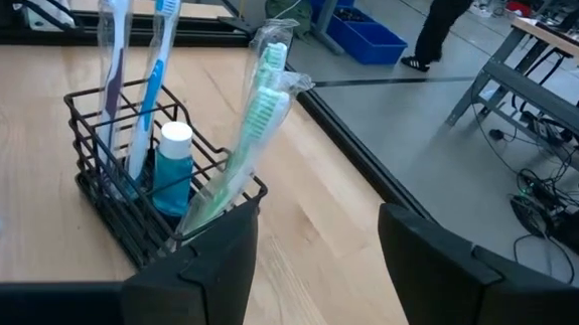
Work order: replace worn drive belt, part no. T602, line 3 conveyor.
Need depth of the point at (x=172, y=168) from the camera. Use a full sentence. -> The distance from the camera to the point at (x=172, y=168) is 24.9 centimeters.
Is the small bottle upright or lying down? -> Upright
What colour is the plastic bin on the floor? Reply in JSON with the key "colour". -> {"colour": "blue"}
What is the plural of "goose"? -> The plural of "goose" is "geese".
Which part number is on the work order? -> The part number is T602.
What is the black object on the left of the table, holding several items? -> It is a black wire basket.
